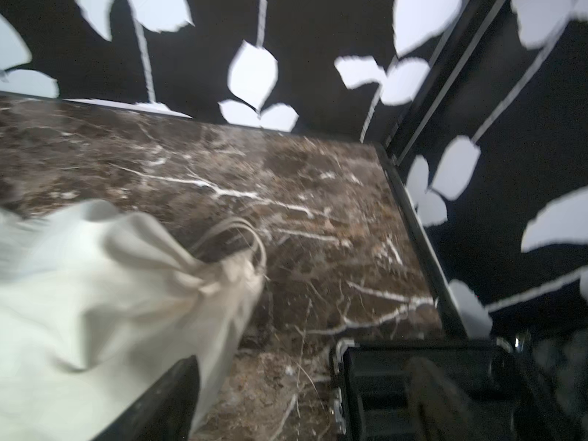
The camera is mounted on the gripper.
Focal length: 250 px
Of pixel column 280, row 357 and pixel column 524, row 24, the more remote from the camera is pixel column 524, row 24.
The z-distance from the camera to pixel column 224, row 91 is 437 millimeters.
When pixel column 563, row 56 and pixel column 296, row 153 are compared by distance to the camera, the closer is pixel column 563, row 56.
